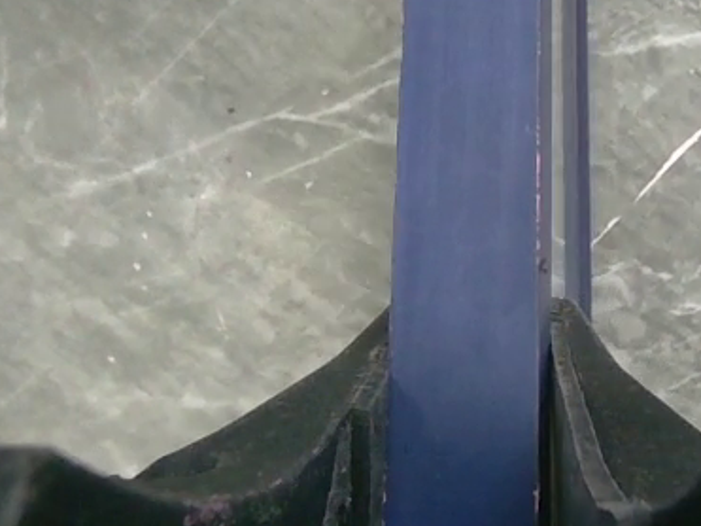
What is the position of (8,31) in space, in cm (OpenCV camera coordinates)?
(-16.3, -11.4, 43.2)

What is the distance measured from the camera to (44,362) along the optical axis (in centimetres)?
41.5

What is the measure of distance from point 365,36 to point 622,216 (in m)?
0.170

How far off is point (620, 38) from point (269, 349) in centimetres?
25.8

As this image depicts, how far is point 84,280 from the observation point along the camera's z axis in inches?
16.52

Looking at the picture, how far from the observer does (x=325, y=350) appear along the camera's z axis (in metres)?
0.420

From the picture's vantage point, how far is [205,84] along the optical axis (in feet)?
1.419

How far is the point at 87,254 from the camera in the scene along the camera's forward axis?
0.421 m

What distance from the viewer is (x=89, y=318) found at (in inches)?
16.44

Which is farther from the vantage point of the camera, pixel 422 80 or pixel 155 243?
pixel 155 243

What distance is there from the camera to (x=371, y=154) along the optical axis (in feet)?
1.415

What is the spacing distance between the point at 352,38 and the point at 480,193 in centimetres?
35.1

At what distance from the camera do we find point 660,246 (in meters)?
0.433

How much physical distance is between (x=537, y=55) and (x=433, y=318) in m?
0.038

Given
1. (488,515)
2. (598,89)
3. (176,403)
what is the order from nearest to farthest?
(488,515) → (176,403) → (598,89)

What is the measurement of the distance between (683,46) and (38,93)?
0.344 meters

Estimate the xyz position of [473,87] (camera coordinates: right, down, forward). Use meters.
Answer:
(0.016, -0.023, 0.108)

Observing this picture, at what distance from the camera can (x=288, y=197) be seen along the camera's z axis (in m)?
0.428

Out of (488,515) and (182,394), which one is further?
(182,394)

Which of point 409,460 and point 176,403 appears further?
point 176,403

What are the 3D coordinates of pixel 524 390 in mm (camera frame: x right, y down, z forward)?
(22, 16, 101)

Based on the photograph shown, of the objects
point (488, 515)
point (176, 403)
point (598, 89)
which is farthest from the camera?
point (598, 89)

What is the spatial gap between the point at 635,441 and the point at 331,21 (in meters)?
0.390
